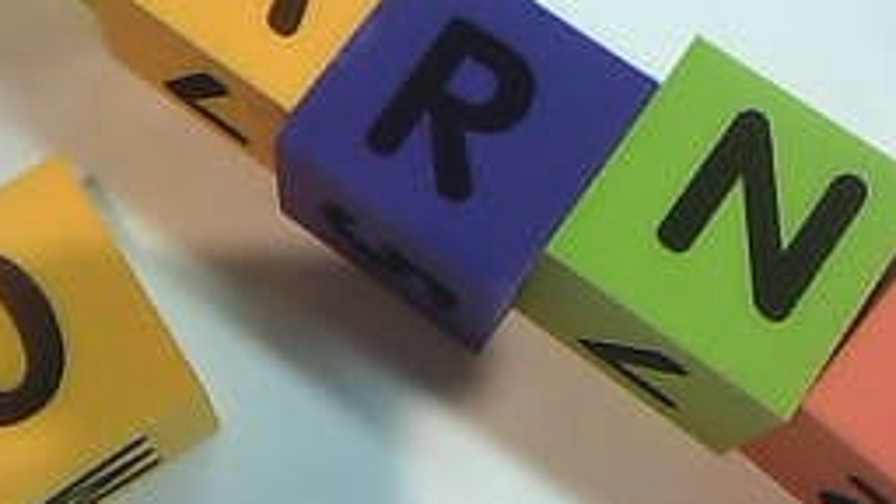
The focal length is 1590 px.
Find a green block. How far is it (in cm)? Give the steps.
Location: (726, 246)
Endpoints: (604, 172), (846, 333)
Size in pixels = √((846 − 604)² + (333 − 172)²) = 291 px
True size ≈ 4.3 cm
Depth = focal length × true size / size in pixels = 1590 × 4.3 / 291 = 23.5 cm
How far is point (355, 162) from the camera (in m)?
0.255
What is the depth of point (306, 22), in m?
0.265
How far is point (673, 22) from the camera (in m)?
0.338
